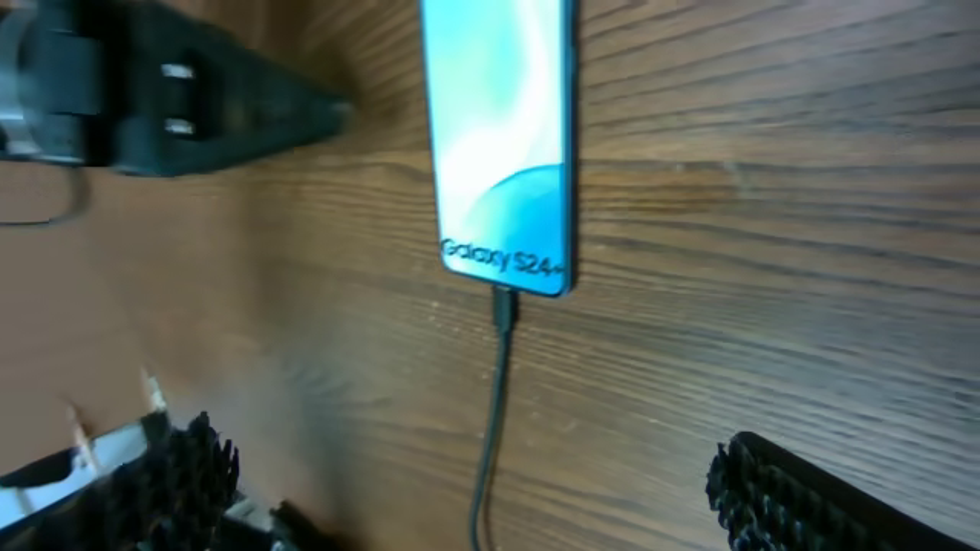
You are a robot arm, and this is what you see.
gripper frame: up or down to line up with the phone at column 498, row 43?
up

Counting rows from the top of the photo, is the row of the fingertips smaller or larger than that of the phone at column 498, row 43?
Larger

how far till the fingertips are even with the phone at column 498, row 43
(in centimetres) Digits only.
14.1

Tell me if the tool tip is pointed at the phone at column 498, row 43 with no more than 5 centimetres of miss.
No

